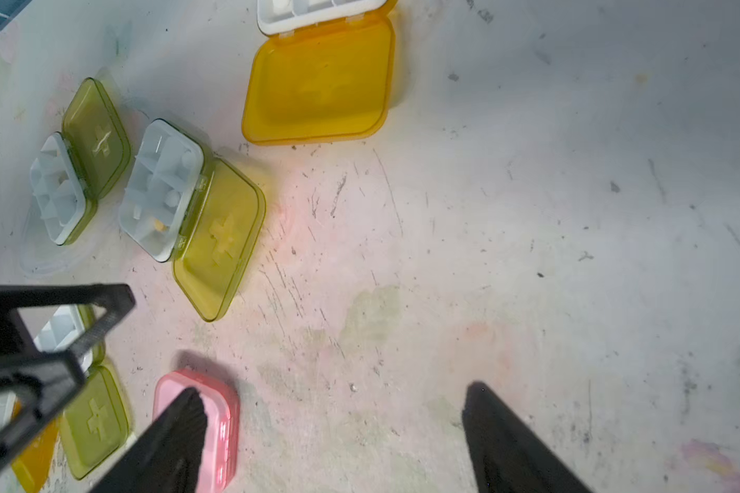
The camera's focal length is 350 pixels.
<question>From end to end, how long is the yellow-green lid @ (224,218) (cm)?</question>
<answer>10.2 cm</answer>
